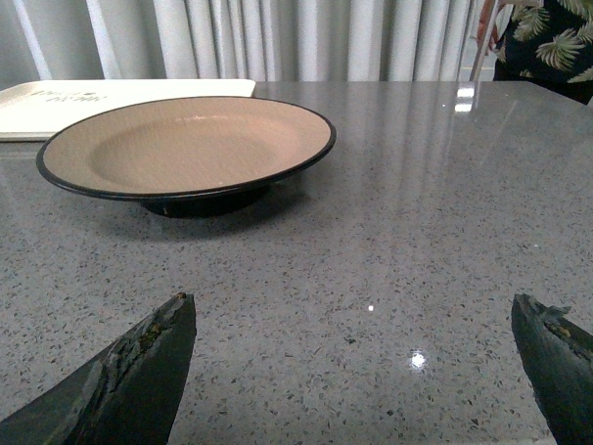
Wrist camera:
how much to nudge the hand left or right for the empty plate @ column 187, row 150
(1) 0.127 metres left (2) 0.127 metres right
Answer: 1
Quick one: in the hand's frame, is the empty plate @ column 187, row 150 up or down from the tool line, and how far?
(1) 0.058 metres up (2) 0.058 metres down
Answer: 2
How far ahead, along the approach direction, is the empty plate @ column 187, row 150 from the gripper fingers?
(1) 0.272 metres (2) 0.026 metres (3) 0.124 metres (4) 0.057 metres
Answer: 1
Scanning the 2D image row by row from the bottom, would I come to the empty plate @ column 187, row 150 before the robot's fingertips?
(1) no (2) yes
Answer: 1
